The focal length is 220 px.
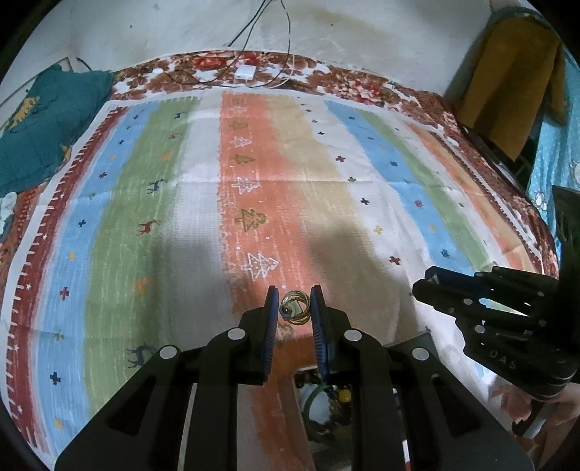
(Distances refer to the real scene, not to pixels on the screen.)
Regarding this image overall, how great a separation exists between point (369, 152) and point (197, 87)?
0.558 metres

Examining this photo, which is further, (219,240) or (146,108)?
(146,108)

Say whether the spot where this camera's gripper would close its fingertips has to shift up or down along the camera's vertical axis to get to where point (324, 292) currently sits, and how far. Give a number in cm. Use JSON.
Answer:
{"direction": "down", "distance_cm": 2.8}

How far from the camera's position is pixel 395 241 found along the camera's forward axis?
0.327m

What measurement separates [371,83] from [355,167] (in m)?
0.717

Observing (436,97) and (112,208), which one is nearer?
(112,208)

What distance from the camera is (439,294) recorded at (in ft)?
0.431

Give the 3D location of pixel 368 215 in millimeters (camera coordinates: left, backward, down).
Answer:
(-121, -349, -40)

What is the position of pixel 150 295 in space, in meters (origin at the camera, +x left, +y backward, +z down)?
(0.158, -0.204, 0.062)

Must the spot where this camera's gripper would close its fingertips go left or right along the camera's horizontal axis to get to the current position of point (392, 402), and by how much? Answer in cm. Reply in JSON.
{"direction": "right", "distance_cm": 2.7}

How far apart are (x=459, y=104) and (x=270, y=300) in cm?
141.5

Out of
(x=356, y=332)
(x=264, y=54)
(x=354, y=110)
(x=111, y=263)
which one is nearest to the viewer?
(x=356, y=332)

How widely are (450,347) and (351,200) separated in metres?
0.282

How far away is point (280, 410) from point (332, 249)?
208 mm

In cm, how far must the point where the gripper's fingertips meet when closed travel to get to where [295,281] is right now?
12.7

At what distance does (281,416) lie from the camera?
0.164m

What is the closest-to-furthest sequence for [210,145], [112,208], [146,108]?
[112,208], [210,145], [146,108]

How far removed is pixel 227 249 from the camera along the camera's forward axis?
261 mm

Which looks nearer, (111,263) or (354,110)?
(111,263)

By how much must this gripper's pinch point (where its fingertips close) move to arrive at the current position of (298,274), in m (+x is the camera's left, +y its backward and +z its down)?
(-0.006, -0.133, 0.007)

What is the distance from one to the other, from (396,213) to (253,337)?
356mm

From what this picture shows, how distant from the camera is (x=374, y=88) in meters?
0.786

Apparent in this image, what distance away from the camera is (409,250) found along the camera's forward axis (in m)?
0.321

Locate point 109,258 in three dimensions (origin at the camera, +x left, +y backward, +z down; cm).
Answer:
(23.5, -21.1, 2.5)

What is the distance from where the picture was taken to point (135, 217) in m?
0.254

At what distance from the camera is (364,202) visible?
1.198ft

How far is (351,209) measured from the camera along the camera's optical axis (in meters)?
0.348
